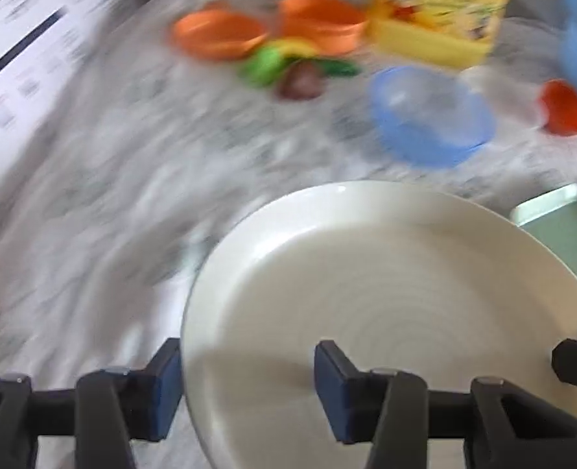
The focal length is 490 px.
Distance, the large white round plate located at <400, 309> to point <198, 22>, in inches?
16.2
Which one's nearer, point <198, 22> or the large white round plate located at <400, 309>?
large white round plate located at <400, 309>
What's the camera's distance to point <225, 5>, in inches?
20.6
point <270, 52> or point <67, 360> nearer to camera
point <67, 360>
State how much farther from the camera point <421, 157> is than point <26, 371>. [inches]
5.1
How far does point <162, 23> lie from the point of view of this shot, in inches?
19.2
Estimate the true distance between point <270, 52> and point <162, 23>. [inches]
6.3
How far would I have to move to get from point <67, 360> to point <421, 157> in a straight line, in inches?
11.3
